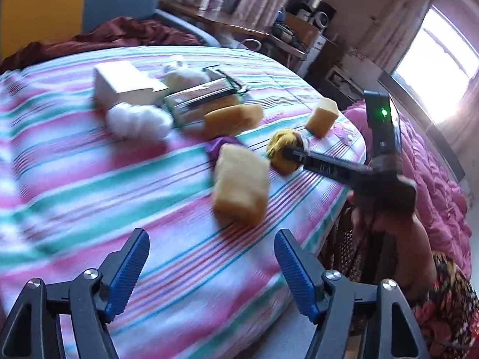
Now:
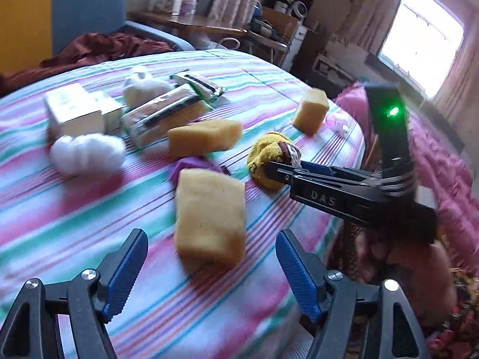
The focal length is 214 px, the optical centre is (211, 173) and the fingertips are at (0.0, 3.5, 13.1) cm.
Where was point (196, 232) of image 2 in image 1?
[234, 191]
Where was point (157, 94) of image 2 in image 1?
[196, 82]
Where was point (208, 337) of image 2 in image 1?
[233, 280]
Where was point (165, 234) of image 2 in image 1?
[203, 194]
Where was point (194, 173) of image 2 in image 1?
[233, 147]
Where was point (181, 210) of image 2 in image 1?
[222, 173]
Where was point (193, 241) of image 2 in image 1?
[232, 197]
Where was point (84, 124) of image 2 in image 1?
[138, 97]
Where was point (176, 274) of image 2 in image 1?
[210, 225]
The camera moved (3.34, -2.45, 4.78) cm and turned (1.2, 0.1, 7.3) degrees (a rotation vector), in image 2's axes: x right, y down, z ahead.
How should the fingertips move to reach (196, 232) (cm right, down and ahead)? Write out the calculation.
Same point in image 1: (234, 191)
Lens distortion: small
Without the rotation = (234, 191) rotated by (-1.2, -0.1, -7.3) degrees = (236, 192)
Disparity in x = 236 - 196 = 40 px
Pixels from centre = 236 - 211 = 25 px
Depth = (focal length * move right - pixels from centre * move ahead) / disparity = (214 * 3.34 - 25 * 4.78) / 40 = (714.76 - 119.5) / 40 = 595.26 / 40 = 14.9 cm
Right of the camera ~ -1.1 cm
Down from the camera ~ 4.3 cm
From the fingertips = (right, down, depth) - fingertips = (-1.1, 4.3, 14.9) - (0.0, 3.5, 13.1) = (-1.1, 0.8, 1.8) cm
Would the fingertips close on that exact spot? no
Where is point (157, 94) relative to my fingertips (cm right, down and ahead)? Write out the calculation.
Same point in image 1: (196, 82)
Lens distortion: too large to triangulate
Estimated depth ~ 28.6 cm
Right of the camera ~ -7.8 cm
Down from the camera ~ -11.3 cm
From the fingertips = (right, down, depth) - fingertips = (-7.8, -11.3, 28.6) - (0.0, 3.5, 13.1) = (-7.8, -14.8, 15.5) cm
Would the fingertips close on that exact spot? no
